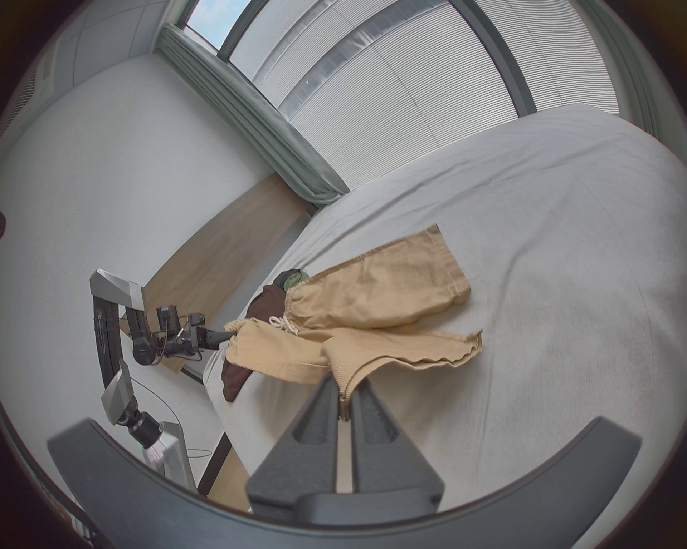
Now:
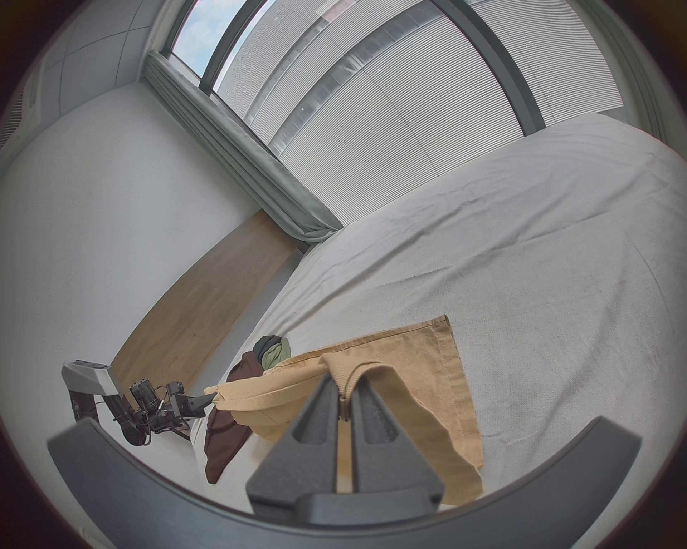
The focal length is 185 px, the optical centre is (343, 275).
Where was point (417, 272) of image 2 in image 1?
[416, 207]
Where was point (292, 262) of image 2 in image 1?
[301, 222]
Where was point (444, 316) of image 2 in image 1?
[435, 224]
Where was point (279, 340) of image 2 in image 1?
[298, 271]
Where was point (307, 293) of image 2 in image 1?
[320, 239]
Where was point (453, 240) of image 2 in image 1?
[445, 186]
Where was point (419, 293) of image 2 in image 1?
[417, 218]
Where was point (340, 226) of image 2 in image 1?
[348, 190]
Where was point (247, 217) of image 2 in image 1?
[261, 179]
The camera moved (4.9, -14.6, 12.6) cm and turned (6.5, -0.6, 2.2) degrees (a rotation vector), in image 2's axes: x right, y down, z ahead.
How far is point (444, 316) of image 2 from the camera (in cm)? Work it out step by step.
Match in image 1: (435, 224)
Lens distortion: too large to triangulate
Depth by eye: about 27.5 cm
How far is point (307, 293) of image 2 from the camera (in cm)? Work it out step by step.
Match in image 1: (320, 239)
Lens distortion: small
With the camera's turn undone = (320, 239) rotated by (-6.5, 0.6, -2.2) degrees = (321, 261)
Parallax in y = 261 - 293 = -32 px
Pixels from centre = 261 - 275 = -14 px
Depth = (focal length * move down - pixels from centre * move ahead) / parallax = (185 * (-14.6) - (-14) * 12.6) / (-32) = (-2701 - (-176.4)) / (-32) = -2524.6 / (-32) = 78.9 cm
